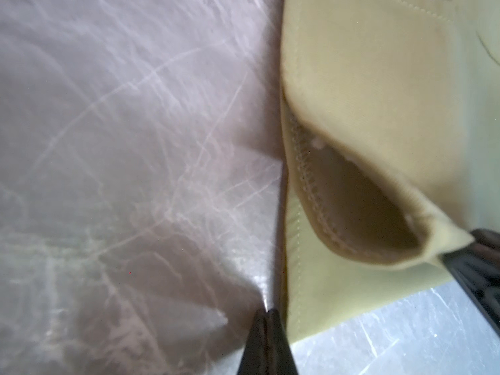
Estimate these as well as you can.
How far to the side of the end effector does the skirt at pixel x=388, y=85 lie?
Right: 5.7 cm

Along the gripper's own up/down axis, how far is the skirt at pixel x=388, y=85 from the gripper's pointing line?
Up: 8.3 cm

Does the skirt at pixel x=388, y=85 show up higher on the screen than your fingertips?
Yes

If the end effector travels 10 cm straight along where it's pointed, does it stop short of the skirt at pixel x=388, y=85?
No

